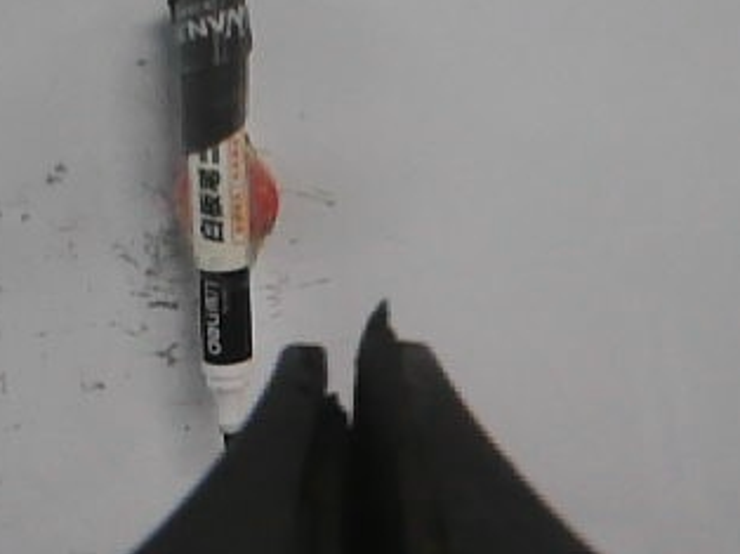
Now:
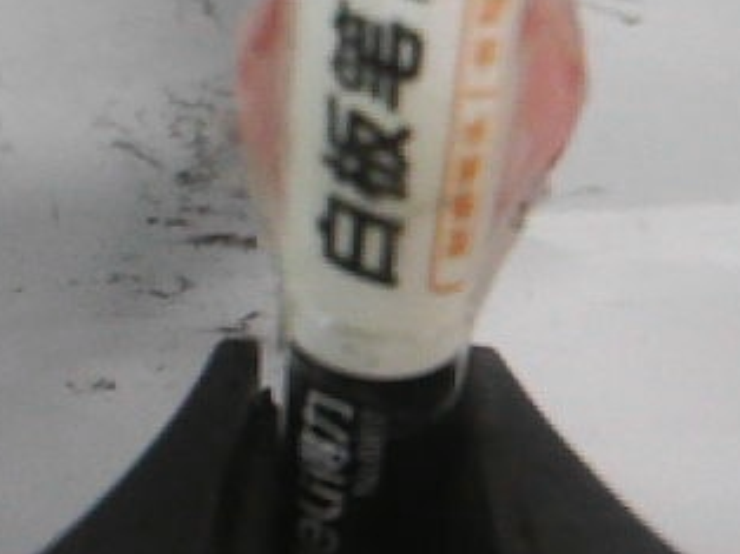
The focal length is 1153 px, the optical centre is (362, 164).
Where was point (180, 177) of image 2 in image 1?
[146, 272]
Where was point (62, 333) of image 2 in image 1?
[84, 356]
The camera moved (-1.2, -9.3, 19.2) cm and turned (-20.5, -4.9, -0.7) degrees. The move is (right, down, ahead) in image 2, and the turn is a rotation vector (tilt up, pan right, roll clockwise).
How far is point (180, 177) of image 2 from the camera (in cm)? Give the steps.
Match in image 1: (146, 272)
Lens distortion: small
With the camera's turn undone = (146, 272) rotated by (20.5, 4.9, 0.7) degrees = (244, -149)
Parallax in y = -149 - 177 = -326 px
Pixels from centre = -149 - 164 = -313 px
Depth = (focal length × move down - pixels from centre × move ahead) / parallax = (1153 × (-9.3) - (-313) × 19.2) / (-326) = (-10722.9 - (-6009.6)) / (-326) = -4713.3 / (-326) = 14.5 cm
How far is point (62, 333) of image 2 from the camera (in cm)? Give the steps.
Match in image 1: (84, 356)
Lens distortion: small
With the camera's turn undone = (84, 356) rotated by (20.5, 4.9, 0.7) degrees = (186, -64)
Parallax in y = -64 - 333 = -397 px
Pixels from centre = -64 - 164 = -228 px
Depth = (focal length × move down - pixels from centre × move ahead) / parallax = (1153 × (-9.3) - (-228) × 19.2) / (-397) = (-10722.9 - (-4377.6)) / (-397) = -6345.3 / (-397) = 16.0 cm
